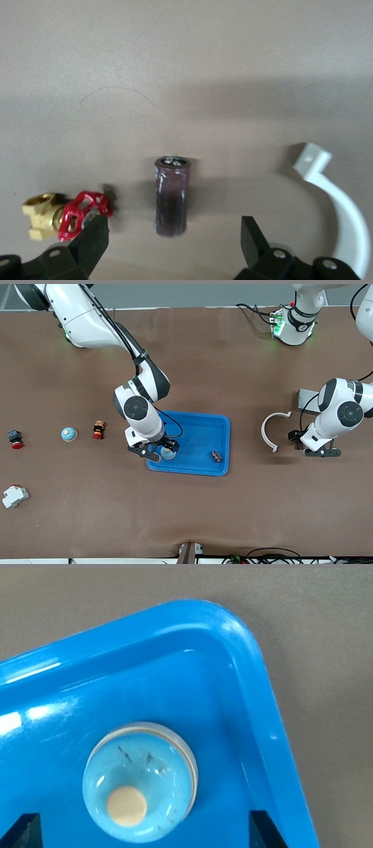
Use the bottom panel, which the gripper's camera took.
The left-right offset of the bell located at column 139, row 781 with respect to the end effector is 0.3 centimetres left.
In the gripper's frame, the bell located at column 139, row 781 sits relative to its pointing line, up or down, at 1.3 centimetres up.
As far as I can tell, the bell located at column 139, row 781 is 17.4 centimetres from the camera.
